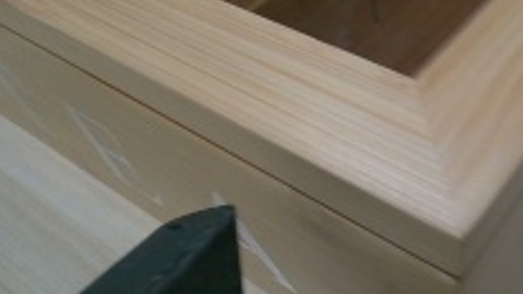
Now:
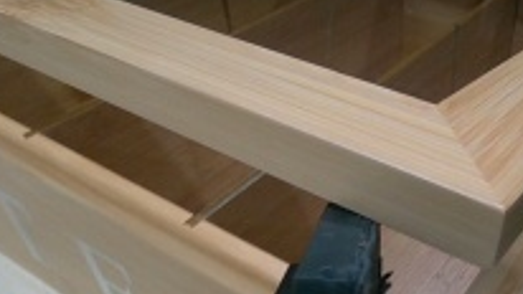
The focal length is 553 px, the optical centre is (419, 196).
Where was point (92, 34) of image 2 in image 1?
moved
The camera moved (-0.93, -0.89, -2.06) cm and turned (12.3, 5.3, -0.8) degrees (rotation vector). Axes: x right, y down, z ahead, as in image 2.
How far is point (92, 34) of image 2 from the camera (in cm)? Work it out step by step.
In image 1: it moved, so can't triangulate
Depth ~ 11.6 cm
